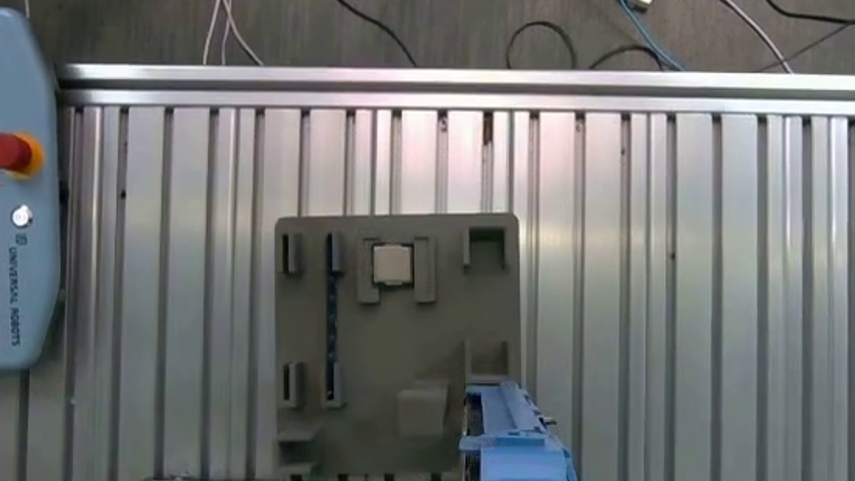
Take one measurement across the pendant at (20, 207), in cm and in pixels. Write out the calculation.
Physical size ≈ 28.9 cm
Endpoints: (20, 16), (20, 368)
Apparent size = 368 - 16 = 352 px
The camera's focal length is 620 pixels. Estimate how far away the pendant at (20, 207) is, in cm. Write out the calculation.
Distance from the camera = focal length · physical size / apparent size = 620 · 28.9 / 352 = 50.9 cm
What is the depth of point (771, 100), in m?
0.536
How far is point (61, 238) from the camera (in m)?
0.531
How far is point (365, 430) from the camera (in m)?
0.518
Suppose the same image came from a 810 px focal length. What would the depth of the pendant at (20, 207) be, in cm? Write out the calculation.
Distance from the camera = focal length · physical size / apparent size = 810 · 28.9 / 352 = 66.5 cm
